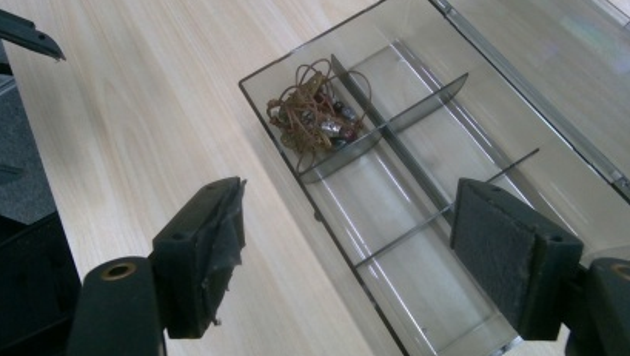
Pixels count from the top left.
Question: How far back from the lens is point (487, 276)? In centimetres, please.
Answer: About 8.5 centimetres.

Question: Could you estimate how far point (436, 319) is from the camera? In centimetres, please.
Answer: Close to 18.3 centimetres.

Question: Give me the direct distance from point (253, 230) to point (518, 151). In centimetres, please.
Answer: Approximately 17.1 centimetres.

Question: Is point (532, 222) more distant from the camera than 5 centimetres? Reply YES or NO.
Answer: YES

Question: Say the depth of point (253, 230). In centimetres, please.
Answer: It's 21.1 centimetres away.

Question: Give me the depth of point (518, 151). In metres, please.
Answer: Approximately 0.204 metres.

